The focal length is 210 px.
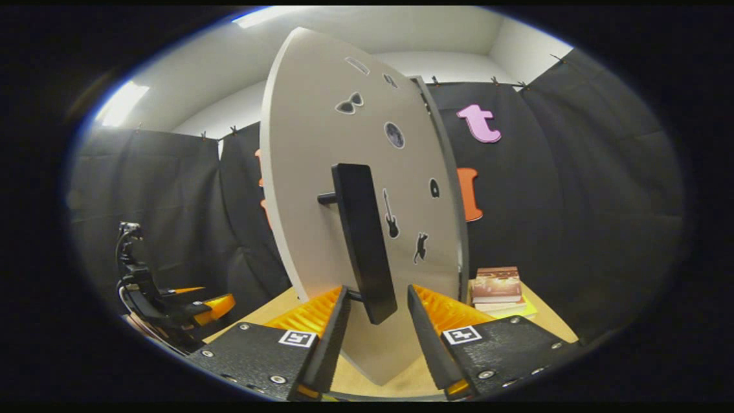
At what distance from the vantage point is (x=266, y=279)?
96.9 cm

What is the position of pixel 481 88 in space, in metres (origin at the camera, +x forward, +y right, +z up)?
(0.761, 0.570, 0.681)

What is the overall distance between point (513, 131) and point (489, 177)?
0.29 meters

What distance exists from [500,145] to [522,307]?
2.465 feet

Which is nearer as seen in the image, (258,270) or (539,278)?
(539,278)

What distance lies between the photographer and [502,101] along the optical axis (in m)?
0.73

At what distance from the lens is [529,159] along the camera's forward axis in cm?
69.7

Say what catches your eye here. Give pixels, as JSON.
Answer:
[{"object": "door handle", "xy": [362, 243]}]

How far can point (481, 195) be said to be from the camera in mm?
793

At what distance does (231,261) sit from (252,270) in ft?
0.46

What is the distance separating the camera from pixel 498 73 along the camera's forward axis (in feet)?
4.11

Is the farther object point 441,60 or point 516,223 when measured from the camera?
point 441,60

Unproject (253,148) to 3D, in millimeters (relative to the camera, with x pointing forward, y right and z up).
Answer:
(962, -619, 358)

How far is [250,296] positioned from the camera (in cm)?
94.4

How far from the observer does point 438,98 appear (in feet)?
2.77

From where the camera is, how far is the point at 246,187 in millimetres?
961

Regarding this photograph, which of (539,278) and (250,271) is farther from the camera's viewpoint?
(250,271)

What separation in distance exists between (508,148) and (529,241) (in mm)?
491
